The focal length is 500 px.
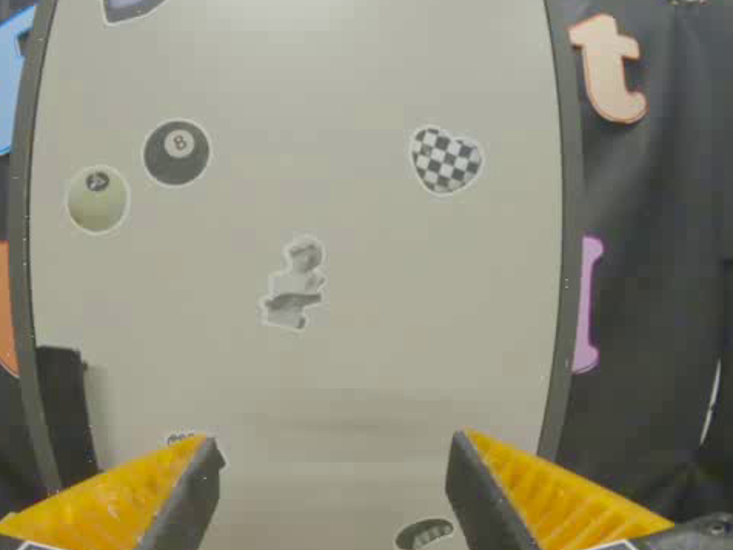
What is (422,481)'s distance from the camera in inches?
12.48

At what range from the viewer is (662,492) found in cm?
92.1

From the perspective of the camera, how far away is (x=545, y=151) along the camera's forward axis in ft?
0.99

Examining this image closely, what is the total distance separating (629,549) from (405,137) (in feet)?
0.90

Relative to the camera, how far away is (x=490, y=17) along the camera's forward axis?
29.2 cm

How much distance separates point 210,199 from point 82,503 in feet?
0.76

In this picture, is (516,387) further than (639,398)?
No

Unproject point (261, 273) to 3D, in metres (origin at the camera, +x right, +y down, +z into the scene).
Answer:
(-0.063, -0.001, 0.295)

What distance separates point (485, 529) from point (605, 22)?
134.2 centimetres

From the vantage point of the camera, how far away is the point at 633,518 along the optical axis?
0.08m

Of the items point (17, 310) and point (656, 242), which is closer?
point (17, 310)

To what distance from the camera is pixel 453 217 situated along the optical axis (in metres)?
0.30

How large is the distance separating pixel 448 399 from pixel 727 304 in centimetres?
92.5

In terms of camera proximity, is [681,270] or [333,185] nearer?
[333,185]

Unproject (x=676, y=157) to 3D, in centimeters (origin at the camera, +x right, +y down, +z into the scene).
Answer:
(72.2, -29.0, 94.4)

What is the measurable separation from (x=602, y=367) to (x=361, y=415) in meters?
1.04

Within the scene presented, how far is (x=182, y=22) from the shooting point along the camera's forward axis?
273 mm

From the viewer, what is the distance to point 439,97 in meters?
0.29

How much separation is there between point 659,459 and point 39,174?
1.31 m

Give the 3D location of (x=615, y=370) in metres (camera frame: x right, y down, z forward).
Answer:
(0.627, 0.280, 1.111)

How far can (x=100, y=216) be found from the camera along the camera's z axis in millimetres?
282
